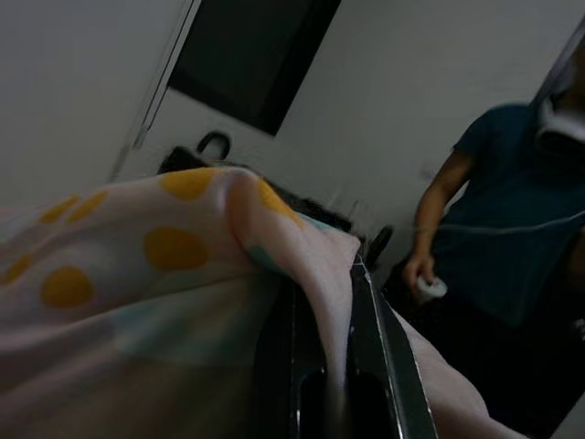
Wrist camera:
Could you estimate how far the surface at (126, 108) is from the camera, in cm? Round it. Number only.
97
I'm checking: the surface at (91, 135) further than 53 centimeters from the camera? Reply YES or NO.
YES.
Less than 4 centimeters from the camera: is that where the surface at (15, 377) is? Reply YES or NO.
NO.
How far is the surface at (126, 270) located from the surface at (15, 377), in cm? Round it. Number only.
3
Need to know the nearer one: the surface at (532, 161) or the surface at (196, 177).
surface at (196, 177)
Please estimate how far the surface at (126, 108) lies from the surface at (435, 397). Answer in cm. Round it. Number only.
106
